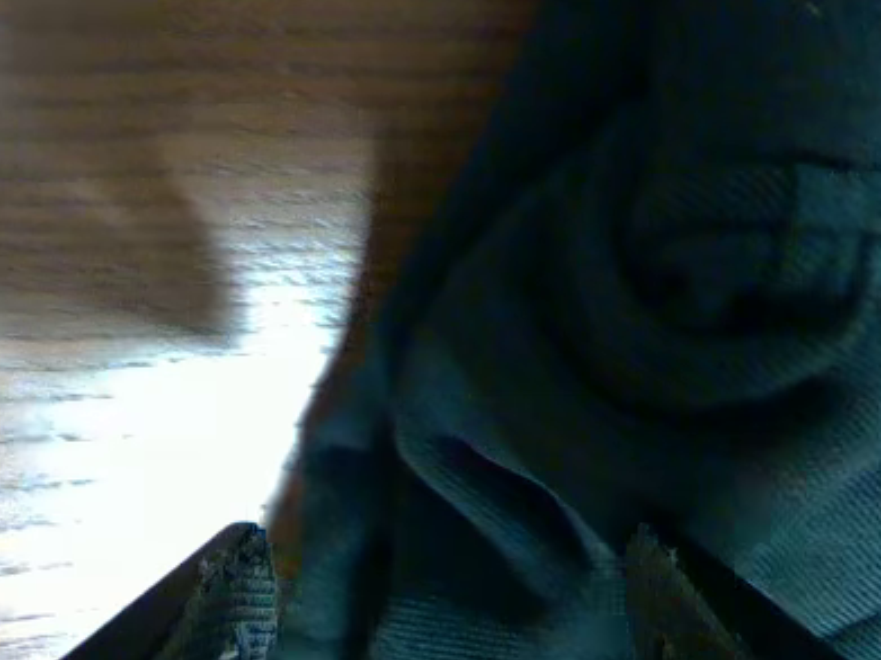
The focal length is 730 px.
lateral move to align with the dark cloth near 773,320: right: 50 mm
approach-axis distance from the fingertips to the dark cloth near 773,320: 28 mm
